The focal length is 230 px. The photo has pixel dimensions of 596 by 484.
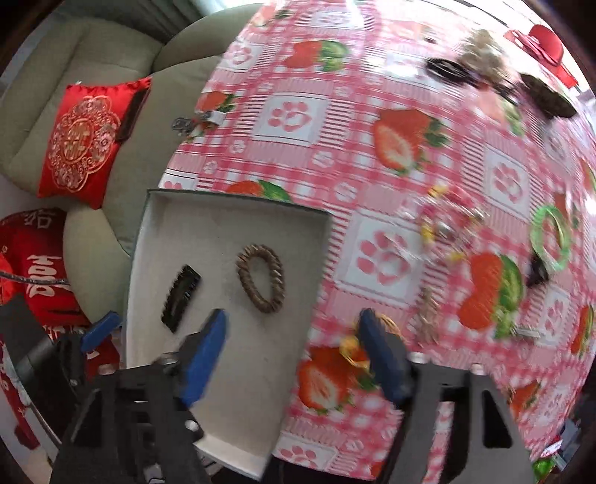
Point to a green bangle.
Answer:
(551, 238)

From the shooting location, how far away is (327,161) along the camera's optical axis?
208mm

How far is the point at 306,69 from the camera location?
0.222 metres

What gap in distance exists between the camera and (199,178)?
24.8 centimetres

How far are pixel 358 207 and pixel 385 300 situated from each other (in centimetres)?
8.6

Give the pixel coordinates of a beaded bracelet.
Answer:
[447,227]

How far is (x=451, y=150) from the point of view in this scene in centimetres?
17.5

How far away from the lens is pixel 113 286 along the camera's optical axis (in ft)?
1.319

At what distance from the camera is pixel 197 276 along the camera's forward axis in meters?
0.221

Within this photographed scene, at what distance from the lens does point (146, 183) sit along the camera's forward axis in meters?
0.402

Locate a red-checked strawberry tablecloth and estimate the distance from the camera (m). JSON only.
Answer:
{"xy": [372, 111], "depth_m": 0.199}

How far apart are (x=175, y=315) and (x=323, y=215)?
19.2 centimetres

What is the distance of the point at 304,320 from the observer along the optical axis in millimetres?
196

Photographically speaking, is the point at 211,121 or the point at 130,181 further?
the point at 130,181

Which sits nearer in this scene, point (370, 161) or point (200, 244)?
point (370, 161)

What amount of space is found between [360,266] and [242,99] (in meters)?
0.250

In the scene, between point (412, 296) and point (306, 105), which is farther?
point (306, 105)

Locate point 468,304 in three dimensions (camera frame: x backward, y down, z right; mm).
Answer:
(-164, 48, 165)

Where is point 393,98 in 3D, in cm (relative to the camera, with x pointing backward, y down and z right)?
(-19.3, -17.1, 11.2)

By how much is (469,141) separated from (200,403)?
1.416 ft
